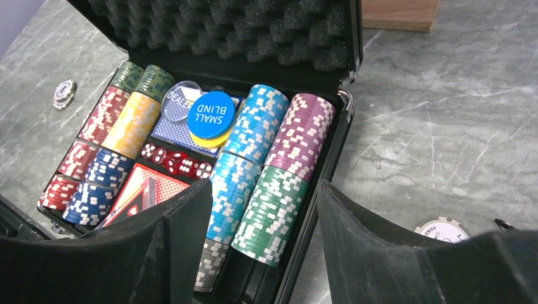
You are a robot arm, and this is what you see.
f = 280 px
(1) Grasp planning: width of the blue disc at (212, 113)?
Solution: 4.9 cm
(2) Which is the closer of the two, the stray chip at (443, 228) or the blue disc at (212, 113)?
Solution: The stray chip
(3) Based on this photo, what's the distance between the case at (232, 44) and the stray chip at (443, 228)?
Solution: 23.4 cm
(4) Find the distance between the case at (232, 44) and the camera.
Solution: 25.8 cm
